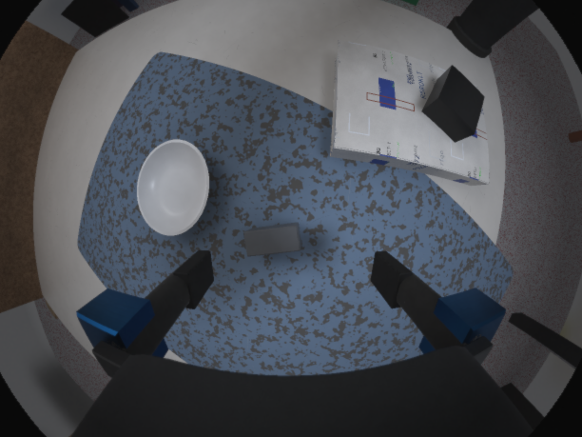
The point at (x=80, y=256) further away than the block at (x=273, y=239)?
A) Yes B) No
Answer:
A
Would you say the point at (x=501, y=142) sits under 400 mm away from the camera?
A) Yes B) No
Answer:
A
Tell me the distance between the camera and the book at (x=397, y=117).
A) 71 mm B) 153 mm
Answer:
B
